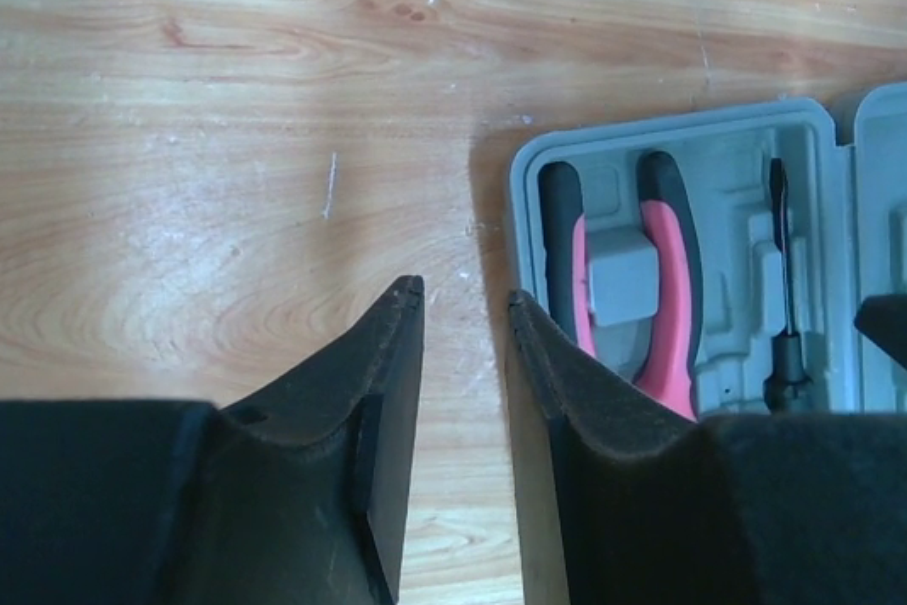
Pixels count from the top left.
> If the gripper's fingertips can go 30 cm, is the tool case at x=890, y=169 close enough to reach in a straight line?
yes
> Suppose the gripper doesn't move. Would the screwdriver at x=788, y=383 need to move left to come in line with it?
yes
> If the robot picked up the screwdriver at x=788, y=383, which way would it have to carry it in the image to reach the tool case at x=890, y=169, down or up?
up
